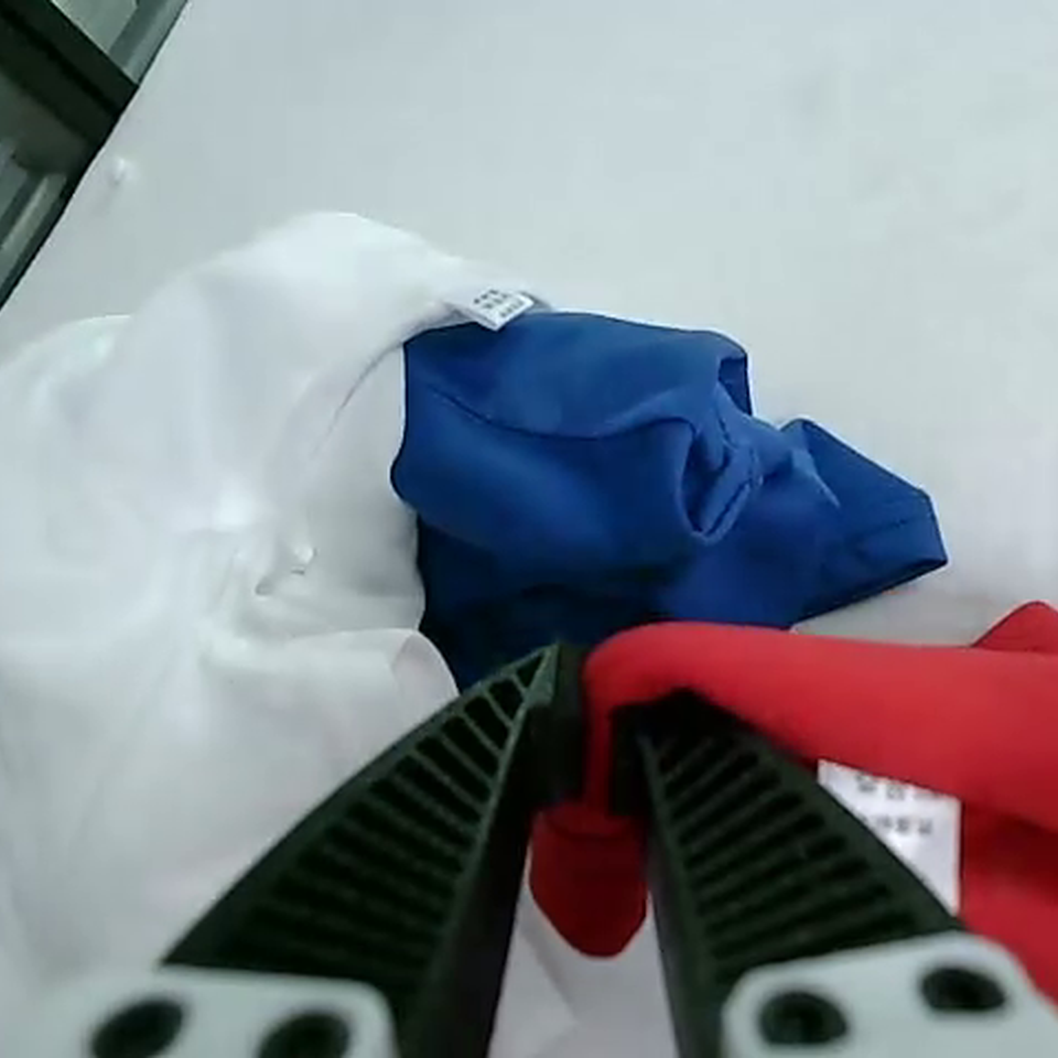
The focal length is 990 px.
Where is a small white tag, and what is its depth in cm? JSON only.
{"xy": [490, 307], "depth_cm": 21.8}
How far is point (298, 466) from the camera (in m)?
0.209
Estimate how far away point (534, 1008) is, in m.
0.223
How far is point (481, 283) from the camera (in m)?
0.225
